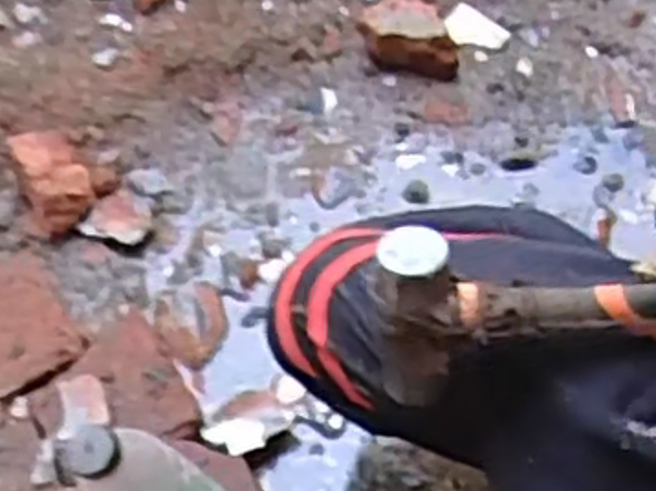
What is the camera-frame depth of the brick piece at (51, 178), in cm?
96.1
